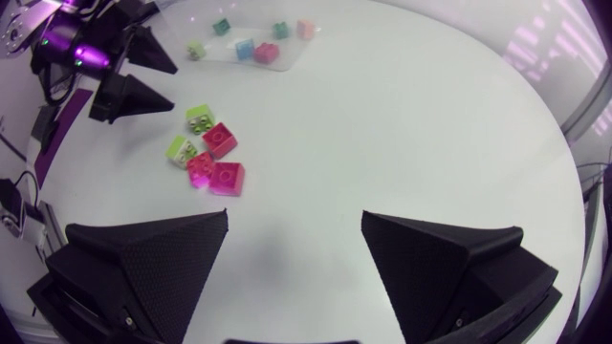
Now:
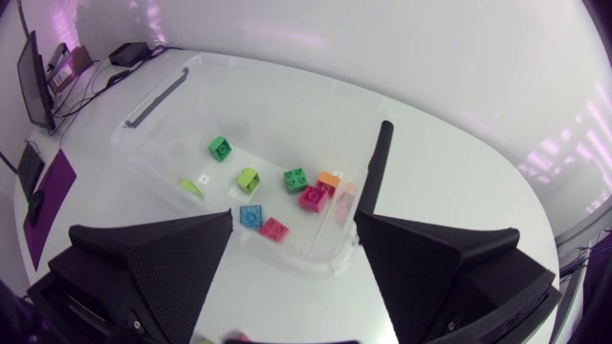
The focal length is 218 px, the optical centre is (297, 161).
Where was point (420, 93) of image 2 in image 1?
out of view
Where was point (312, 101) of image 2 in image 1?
out of view
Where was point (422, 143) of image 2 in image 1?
[390, 18]
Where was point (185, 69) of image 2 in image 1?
out of view
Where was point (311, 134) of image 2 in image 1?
out of view
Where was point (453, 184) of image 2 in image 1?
[424, 41]
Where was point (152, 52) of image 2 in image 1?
[160, 7]
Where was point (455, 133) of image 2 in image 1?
[424, 18]
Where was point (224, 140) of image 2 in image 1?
[224, 20]
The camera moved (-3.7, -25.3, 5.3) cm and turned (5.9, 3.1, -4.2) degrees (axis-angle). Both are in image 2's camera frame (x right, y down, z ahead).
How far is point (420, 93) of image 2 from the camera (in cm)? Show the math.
In image 1: out of view, so can't triangulate
Depth by eye ≈ 45.2 cm
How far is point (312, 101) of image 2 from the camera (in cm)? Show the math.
In image 1: out of view, so can't triangulate
Depth by eye ≈ 25.3 cm
